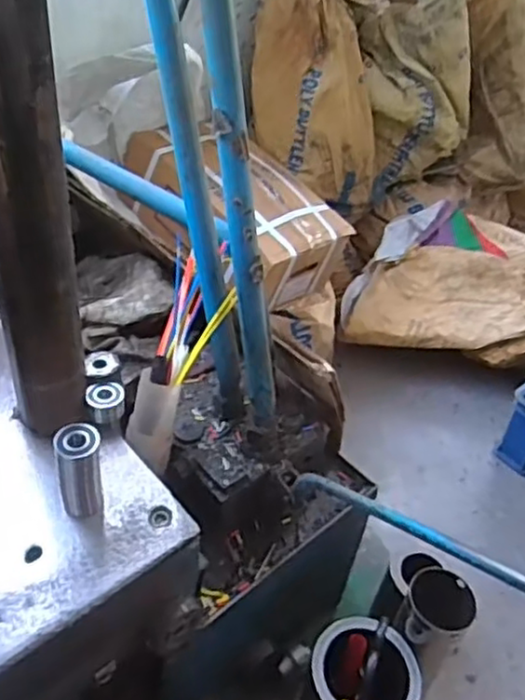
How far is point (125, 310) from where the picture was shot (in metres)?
0.832

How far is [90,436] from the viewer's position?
53.1 centimetres

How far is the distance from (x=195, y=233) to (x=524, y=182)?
3.899 feet

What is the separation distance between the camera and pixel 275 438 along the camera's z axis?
0.742m

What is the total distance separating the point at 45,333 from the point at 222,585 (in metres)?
0.343

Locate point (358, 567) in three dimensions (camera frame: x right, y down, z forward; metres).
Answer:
(0.148, 0.335, 1.069)

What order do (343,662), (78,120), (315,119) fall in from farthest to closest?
(315,119)
(78,120)
(343,662)

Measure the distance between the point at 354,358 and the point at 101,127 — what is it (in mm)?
671

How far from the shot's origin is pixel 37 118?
43.1 centimetres

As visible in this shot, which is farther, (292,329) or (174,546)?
(292,329)

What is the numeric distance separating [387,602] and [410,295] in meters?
0.662

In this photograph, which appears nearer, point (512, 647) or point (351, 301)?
point (512, 647)

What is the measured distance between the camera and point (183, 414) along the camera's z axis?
77.5cm

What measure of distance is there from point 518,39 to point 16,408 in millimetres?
1355

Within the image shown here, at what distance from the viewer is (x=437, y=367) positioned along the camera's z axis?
1394mm

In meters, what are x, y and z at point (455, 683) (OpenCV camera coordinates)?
(0.262, 0.452, 0.954)

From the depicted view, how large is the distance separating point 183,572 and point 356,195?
3.132 ft

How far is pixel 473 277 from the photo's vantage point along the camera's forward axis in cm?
139.4

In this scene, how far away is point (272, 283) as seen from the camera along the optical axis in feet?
3.504

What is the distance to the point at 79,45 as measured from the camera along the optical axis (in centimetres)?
114.8

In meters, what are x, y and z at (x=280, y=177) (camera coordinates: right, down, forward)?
(0.033, -0.311, 1.195)

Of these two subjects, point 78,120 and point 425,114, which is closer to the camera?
point 78,120

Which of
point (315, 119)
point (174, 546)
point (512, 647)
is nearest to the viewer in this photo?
point (174, 546)
